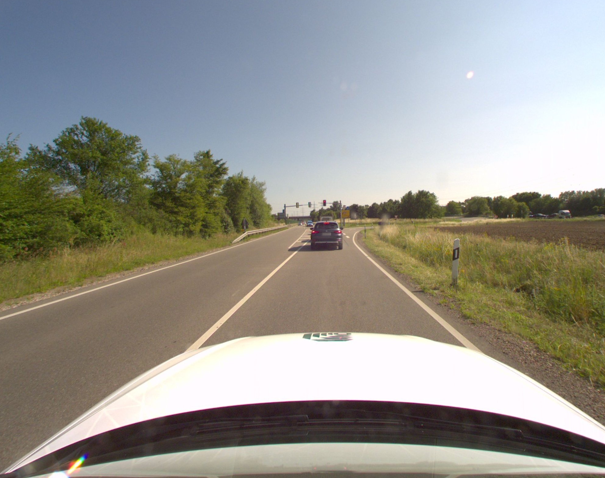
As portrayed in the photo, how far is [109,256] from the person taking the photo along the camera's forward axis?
35.8 feet

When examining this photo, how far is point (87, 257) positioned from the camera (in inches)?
412

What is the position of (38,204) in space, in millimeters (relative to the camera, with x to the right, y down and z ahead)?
(-7943, -1069, 9537)

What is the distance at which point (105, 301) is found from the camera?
6.33 metres

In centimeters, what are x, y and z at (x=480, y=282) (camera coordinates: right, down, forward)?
(501, 120, 808)

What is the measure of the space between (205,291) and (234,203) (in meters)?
29.2

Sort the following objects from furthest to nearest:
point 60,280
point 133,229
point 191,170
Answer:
1. point 191,170
2. point 133,229
3. point 60,280

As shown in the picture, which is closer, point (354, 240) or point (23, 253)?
point (23, 253)

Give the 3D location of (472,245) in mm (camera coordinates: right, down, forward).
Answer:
(6815, 247, 11454)

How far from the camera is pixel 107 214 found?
541 inches

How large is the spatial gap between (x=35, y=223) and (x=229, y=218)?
21506 millimetres

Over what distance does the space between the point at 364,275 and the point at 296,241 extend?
1583 centimetres

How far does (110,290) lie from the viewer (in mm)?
7374

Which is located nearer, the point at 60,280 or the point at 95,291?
the point at 95,291

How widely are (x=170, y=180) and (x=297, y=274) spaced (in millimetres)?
17470

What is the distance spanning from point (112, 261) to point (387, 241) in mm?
18017

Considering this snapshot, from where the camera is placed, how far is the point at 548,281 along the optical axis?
614cm

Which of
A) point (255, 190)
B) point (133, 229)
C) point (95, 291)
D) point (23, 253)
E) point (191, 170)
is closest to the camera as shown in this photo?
point (95, 291)

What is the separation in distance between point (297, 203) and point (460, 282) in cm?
7266

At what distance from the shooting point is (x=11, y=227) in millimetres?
9145

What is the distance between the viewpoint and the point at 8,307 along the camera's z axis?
20.4 ft

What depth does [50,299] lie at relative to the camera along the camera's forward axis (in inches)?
259

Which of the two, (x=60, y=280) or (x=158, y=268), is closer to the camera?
(x=60, y=280)
